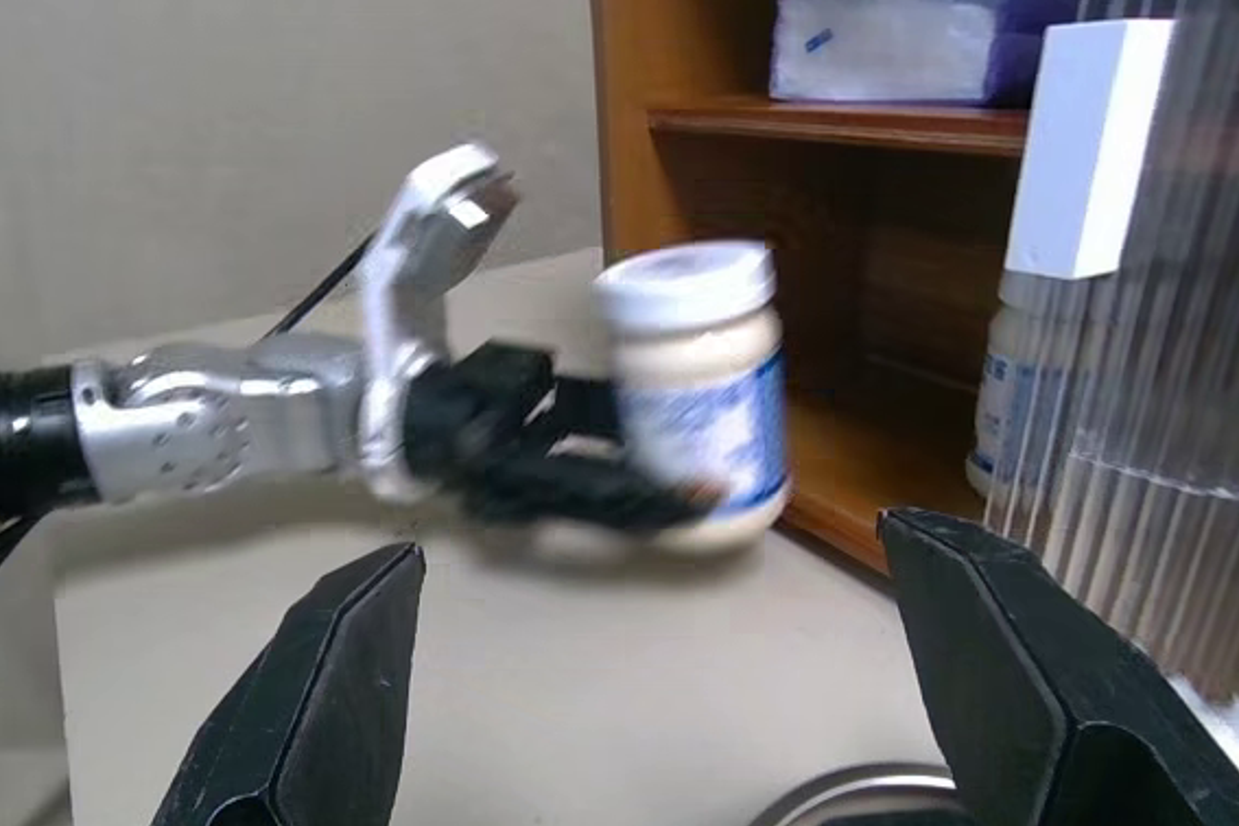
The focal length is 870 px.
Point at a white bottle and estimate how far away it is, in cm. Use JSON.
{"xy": [689, 309], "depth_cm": 26.4}
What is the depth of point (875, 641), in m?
0.281
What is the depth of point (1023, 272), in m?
0.224
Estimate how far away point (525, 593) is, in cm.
30.5
